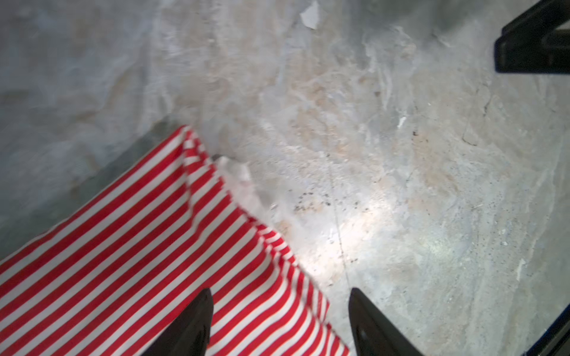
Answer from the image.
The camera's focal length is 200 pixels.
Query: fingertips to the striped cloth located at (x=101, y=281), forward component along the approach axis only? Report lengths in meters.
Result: Approximately 0.029 m
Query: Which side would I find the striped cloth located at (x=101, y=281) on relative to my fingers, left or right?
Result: Left
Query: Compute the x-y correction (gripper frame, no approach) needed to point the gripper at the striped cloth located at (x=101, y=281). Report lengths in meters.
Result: Left 0.115 m, then down 0.024 m
